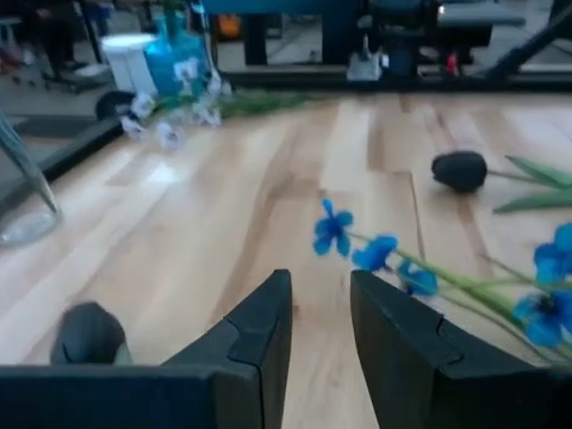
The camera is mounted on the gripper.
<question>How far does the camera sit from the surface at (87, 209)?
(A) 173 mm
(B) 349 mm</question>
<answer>B</answer>
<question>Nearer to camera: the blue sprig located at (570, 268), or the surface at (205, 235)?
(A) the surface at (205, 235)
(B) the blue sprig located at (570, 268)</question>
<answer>B</answer>
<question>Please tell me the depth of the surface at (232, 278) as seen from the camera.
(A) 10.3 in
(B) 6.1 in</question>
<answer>A</answer>
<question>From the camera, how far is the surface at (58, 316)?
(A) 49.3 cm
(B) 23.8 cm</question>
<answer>B</answer>
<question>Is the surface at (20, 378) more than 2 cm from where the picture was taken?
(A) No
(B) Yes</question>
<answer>B</answer>
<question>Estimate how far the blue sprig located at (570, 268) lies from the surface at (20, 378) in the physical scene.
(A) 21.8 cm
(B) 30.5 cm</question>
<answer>A</answer>
